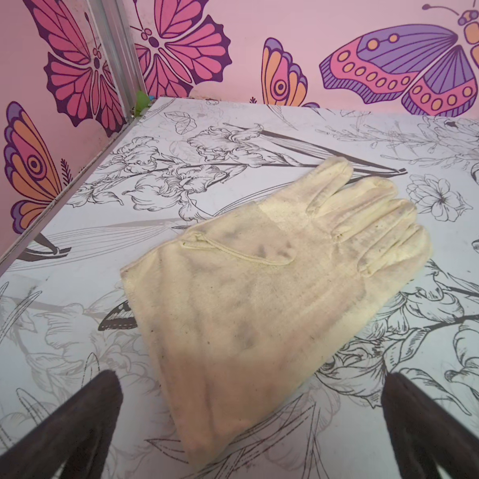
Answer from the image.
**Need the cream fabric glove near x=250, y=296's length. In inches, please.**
Looks like 8.6 inches.

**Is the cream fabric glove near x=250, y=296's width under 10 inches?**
yes

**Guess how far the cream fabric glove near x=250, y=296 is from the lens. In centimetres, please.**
Estimated at 18.8 centimetres.

